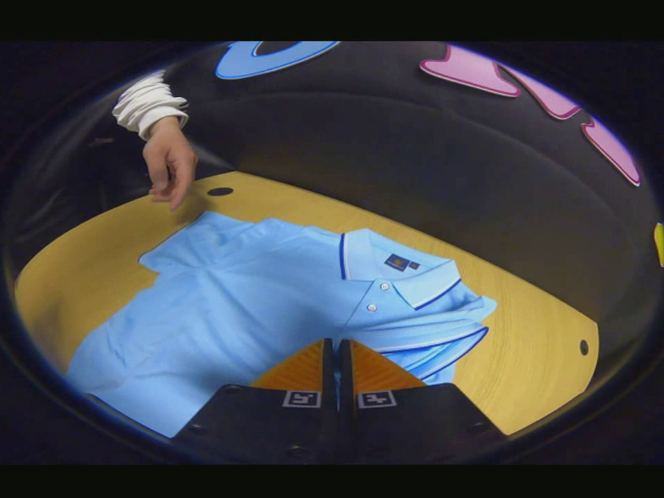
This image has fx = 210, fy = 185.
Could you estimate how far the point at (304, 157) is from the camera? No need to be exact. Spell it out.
Three hundred ninety-two millimetres.
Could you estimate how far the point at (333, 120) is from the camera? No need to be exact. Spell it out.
Two hundred ninety-one millimetres.
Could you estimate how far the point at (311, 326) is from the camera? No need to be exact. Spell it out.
One hundred seventy-one millimetres.
